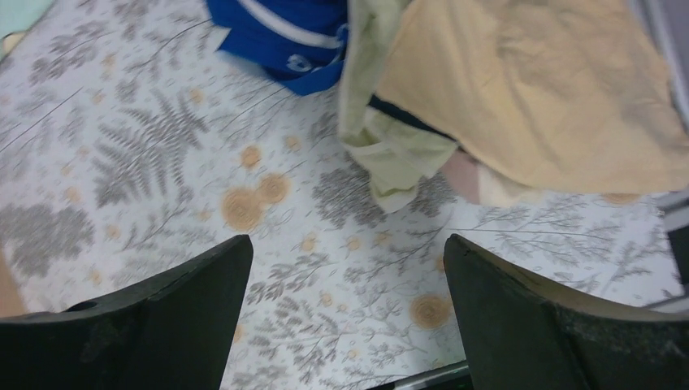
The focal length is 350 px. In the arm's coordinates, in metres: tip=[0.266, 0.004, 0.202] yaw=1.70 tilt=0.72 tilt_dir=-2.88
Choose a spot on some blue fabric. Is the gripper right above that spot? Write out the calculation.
Blue fabric: pixel (305, 67)
Going straight down, the gripper lands at: (370, 187)
Error right in the image ≈ -0.057 m
Error up in the image ≈ 0.107 m
Image right, in the arm's axes = (cos(yaw), sin(yaw)) = (cos(1.70), sin(1.70)) = (-0.129, 0.992)
Image up, in the arm's axes = (-sin(yaw), cos(yaw)) = (-0.992, -0.129)
Move = error right × image right + error up × image up = -0.057 × (-0.129, 0.992) + 0.107 × (-0.992, -0.129) = (-0.099, -0.070) m
Goal = tip + move = (0.266, 0.004) + (-0.099, -0.070) = (0.167, -0.066) m
Distance to move = √((-0.099)² + (-0.070)²) = 0.121 m
Lined up (within 0.02 m)? 0.121 ≥ 0.02, so no
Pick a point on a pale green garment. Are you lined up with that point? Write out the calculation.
Pale green garment: pixel (400, 152)
Going straight down, the gripper lands at: (370, 187)
Error right in the image ≈ 0.026 m
Error up in the image ≈ 0.033 m
Image right, in the arm's axes = (cos(yaw), sin(yaw)) = (cos(1.70), sin(1.70)) = (-0.129, 0.992)
Image up, in the arm's axes = (-sin(yaw), cos(yaw)) = (-0.992, -0.129)
Move = error right × image right + error up × image up = 0.026 × (-0.129, 0.992) + 0.033 × (-0.992, -0.129) = (-0.036, 0.022) m
Goal = tip + move = (0.266, 0.004) + (-0.036, 0.022) = (0.230, 0.026) m
Distance to move = √((-0.036)² + 0.022²) = 0.042 m
Lined up (within 0.02 m)? 0.042 ≥ 0.02, so no
